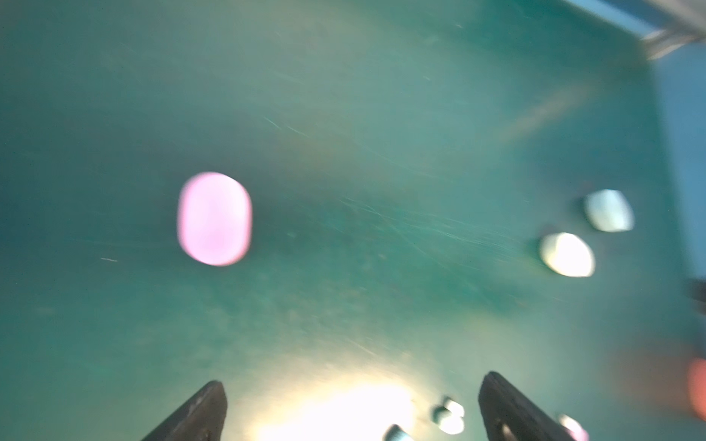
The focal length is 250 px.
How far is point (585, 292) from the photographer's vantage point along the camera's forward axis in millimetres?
349

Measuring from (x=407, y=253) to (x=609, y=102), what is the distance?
18.69 inches

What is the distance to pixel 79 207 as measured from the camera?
16.5cm

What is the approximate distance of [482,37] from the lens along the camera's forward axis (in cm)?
35.0

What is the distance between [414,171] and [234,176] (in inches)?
6.83

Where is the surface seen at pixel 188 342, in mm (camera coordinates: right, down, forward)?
(-117, 81, 172)

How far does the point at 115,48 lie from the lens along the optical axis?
7.47 inches

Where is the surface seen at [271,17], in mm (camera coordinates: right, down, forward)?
(-74, -169, 241)

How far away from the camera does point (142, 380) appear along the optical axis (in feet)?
0.522

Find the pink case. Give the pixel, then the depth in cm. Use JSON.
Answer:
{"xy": [215, 219], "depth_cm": 17.0}

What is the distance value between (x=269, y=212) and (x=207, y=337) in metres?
0.097

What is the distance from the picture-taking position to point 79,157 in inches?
6.69

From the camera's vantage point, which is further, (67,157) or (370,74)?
(370,74)

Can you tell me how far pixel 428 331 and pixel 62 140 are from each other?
31.6 centimetres

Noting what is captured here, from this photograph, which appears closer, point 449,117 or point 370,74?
point 370,74

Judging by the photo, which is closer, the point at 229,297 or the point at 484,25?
the point at 229,297

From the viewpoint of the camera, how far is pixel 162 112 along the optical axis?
0.194 metres

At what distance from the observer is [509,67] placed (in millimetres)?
361
